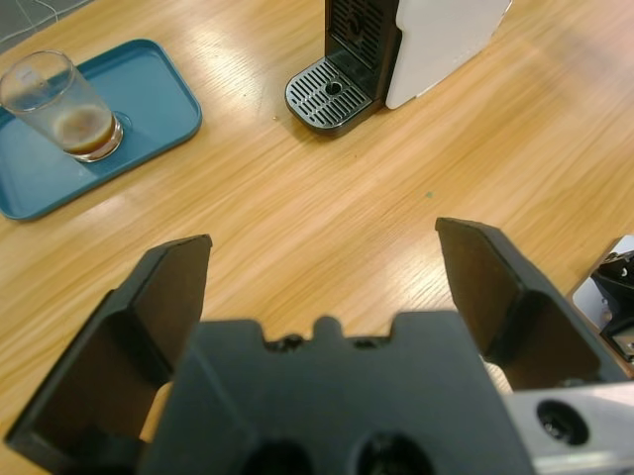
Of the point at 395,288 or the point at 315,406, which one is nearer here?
the point at 315,406

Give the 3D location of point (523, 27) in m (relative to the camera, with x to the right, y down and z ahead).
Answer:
(0.275, -0.316, 0.395)

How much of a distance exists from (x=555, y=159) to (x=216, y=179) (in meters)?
0.385

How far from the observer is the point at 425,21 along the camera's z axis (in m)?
0.254

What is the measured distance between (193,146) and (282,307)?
21.0cm

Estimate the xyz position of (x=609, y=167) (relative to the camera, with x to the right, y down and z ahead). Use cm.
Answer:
(33.3, -10.4, 33.5)

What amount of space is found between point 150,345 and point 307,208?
251 millimetres

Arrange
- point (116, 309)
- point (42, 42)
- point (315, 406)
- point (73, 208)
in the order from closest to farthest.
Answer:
point (315, 406) → point (116, 309) → point (73, 208) → point (42, 42)

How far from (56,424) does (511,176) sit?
0.398 meters

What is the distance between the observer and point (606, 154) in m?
0.339

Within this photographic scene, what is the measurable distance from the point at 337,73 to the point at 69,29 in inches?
14.88

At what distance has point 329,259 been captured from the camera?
0.300m

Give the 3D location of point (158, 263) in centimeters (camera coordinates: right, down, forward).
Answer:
(-4.8, 0.2, 8.6)

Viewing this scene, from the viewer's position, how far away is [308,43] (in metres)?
0.379

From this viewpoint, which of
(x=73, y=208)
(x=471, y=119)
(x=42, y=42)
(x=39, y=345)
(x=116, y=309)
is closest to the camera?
(x=116, y=309)

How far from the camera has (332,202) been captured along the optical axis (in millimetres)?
318

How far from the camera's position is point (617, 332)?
0.262m

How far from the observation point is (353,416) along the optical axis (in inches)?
1.68

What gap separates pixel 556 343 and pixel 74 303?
1.201 ft

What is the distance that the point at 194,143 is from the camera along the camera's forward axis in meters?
0.334

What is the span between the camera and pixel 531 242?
30.7 cm

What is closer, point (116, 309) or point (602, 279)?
point (116, 309)
